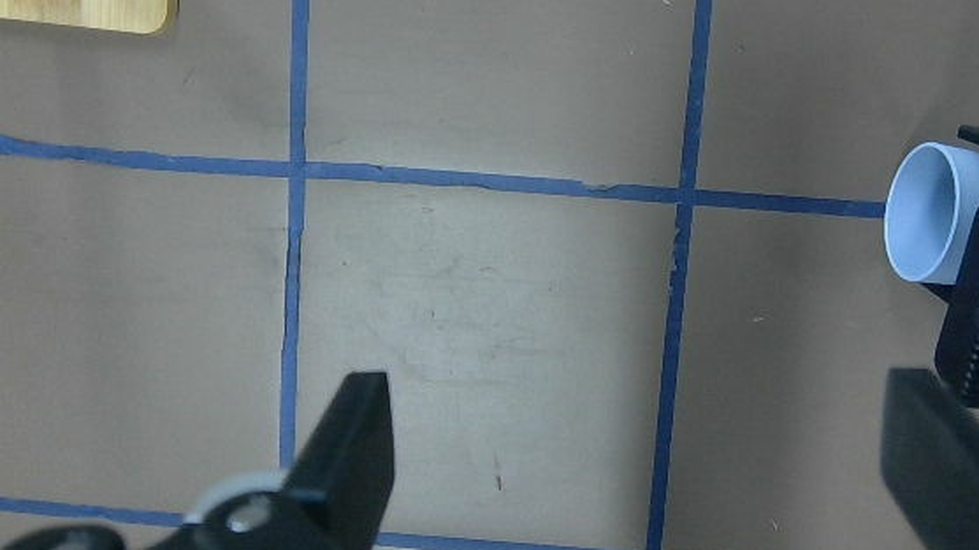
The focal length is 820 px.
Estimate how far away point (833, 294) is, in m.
0.503
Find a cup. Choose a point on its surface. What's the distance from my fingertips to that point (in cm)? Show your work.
Where the fingertips would meet: at (635, 391), depth ≈ 15.9 cm
Cup: at (939, 187), depth ≈ 47.1 cm
Forward = object depth − fingertip depth = 47.1 − 15.9 = 31.2 cm
Right of the fingertips ≈ 19.6 cm
Down from the fingertips ≈ -4.2 cm
Total distance = √(forward² + right² + down²) = √(31.2² + 19.6² + (-4.2)²) = 37.1 cm
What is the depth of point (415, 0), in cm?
48.9
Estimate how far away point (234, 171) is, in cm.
50.2
